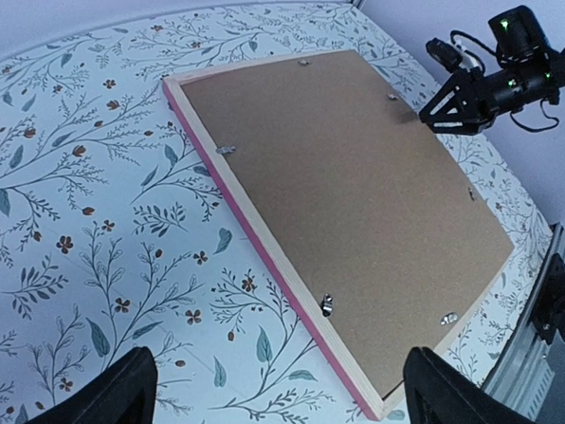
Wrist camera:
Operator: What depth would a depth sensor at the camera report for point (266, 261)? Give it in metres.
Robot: 0.30
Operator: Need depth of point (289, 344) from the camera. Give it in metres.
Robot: 0.27
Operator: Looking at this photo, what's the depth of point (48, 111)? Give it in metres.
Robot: 0.30
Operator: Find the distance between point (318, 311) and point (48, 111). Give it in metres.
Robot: 0.37
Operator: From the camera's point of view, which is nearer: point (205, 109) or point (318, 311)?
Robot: point (318, 311)
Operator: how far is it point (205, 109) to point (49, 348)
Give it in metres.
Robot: 0.29
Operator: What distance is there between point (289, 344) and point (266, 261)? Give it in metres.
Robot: 0.08
